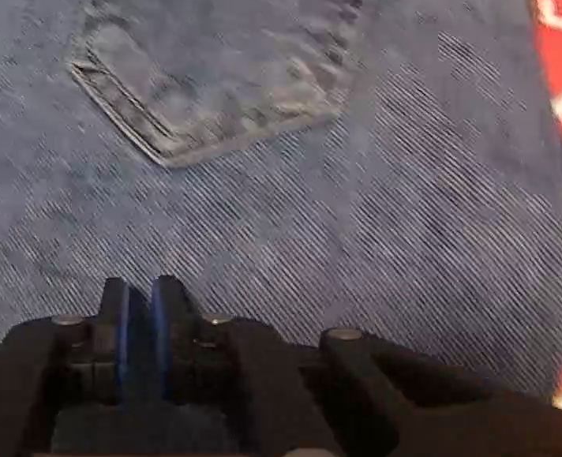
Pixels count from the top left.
Input: How far does the spot at pixel (x=25, y=25) lie from the point of view of this shot?
1. 12.0 cm 2. 20.0 cm
Output: 2
Input: What's the range from the camera to the spot at pixel (x=514, y=114)?
1. 17.2 cm 2. 4.9 cm 3. 2.6 cm 4. 9.2 cm
Output: 1
Input: depth of the spot at pixel (x=186, y=211)
1. 9.7 cm 2. 17.4 cm
Output: 2
Input: Depth ordering question: the spot at pixel (x=451, y=290) in front of the spot at pixel (x=81, y=147) relative to the camera?
1. Yes 2. No
Output: 1
Input: I'd like the distance from the camera to the spot at pixel (x=467, y=286).
1. 8.8 cm 2. 15.6 cm
Output: 2
Input: Tell me how far into the scene the spot at pixel (x=423, y=84) sits, measured from the camera.
1. 9.7 cm 2. 17.8 cm
Output: 2
